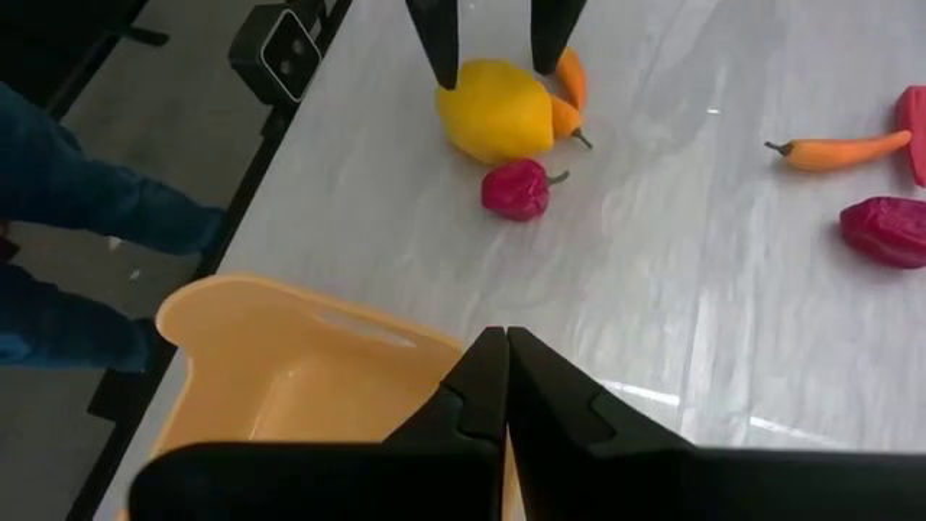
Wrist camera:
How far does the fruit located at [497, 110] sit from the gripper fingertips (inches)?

6.1

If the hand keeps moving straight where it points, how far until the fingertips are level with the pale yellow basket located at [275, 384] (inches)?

4.2

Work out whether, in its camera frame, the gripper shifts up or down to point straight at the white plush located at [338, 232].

not in frame

